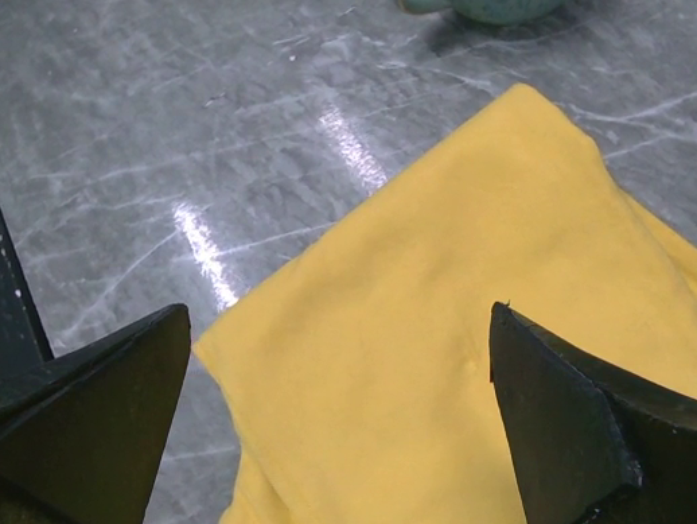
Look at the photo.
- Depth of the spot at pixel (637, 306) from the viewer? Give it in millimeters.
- Around 262 millimeters
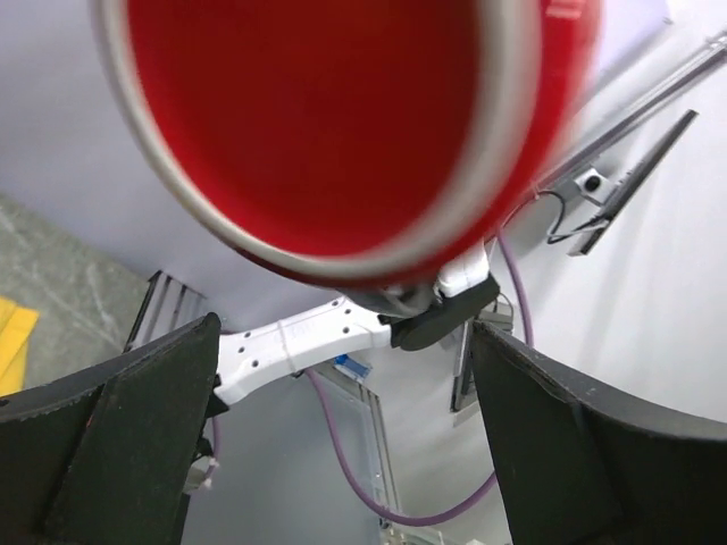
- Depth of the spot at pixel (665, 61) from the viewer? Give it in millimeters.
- Around 685 millimeters
